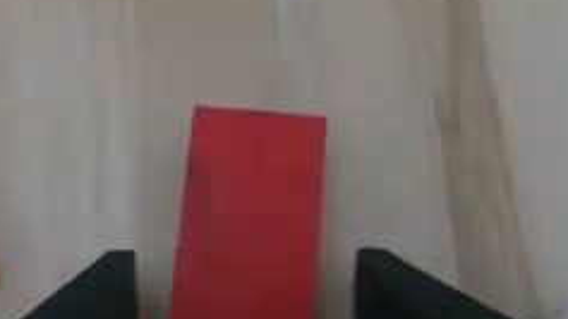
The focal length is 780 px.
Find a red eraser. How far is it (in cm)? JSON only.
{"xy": [243, 286], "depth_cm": 10.9}
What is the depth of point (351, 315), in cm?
11.0
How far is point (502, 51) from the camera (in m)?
0.122
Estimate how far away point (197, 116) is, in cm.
11.5
